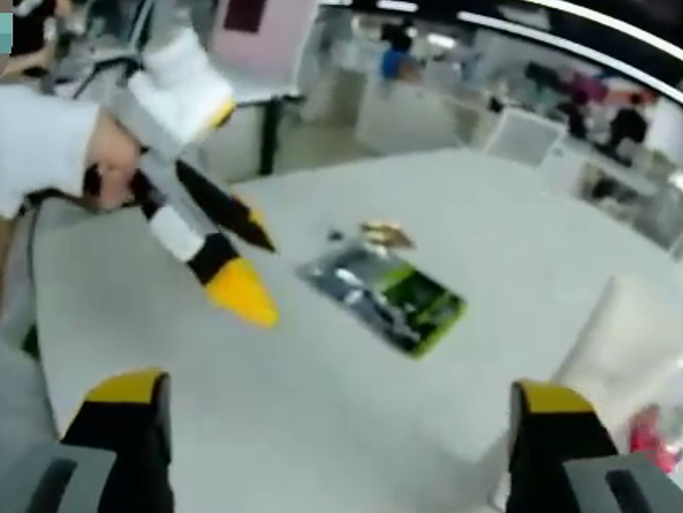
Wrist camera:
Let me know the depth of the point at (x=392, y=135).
From the viewpoint of this photo, the point at (x=392, y=135) is 275.9 cm away.
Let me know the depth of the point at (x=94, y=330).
From the viewpoint of this photo, the point at (x=94, y=330) is 24.5 cm away.
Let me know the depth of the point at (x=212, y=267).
From the viewpoint of this photo, the point at (x=212, y=267) is 18.0 cm away.
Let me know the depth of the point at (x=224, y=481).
From the viewpoint of this photo, the point at (x=224, y=481) is 18.0 cm away.
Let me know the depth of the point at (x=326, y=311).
From the viewpoint of this photo, the point at (x=326, y=311) is 33.3 cm away.
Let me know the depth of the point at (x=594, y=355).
From the viewpoint of this photo, the point at (x=594, y=355) is 12.0 cm away.
